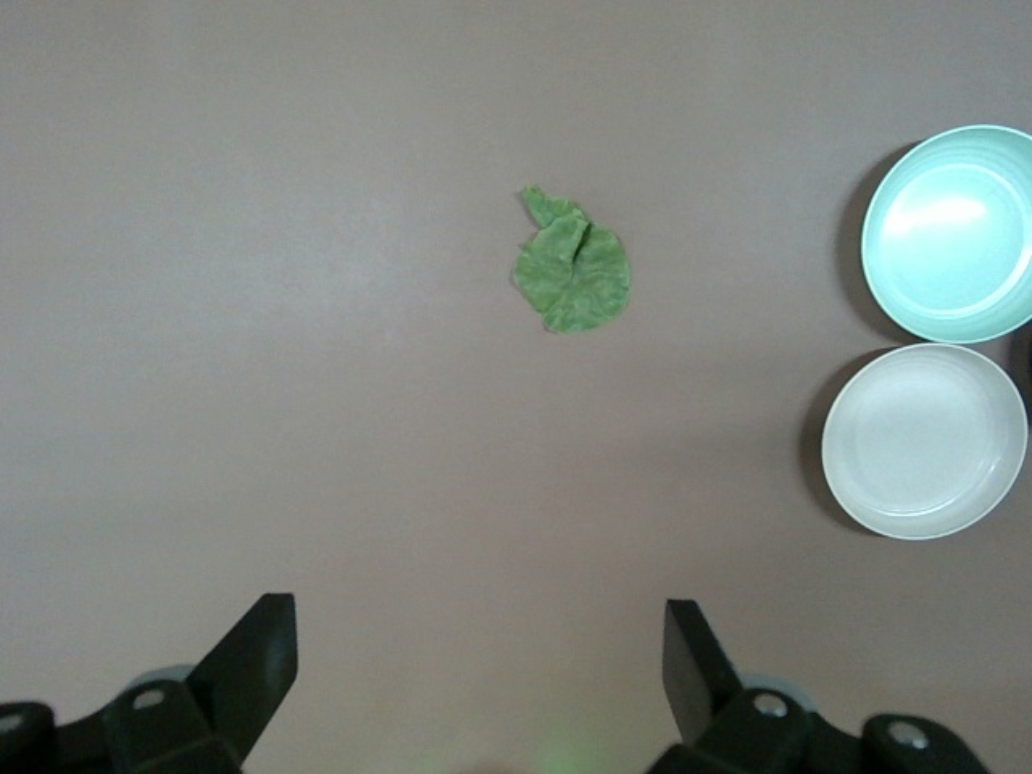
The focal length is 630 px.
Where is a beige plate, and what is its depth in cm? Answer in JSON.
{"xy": [923, 441], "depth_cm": 62.4}
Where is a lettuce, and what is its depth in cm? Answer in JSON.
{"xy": [573, 266], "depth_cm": 60.6}
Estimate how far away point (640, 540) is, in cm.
65.5
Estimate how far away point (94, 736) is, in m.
0.101
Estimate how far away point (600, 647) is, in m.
0.674
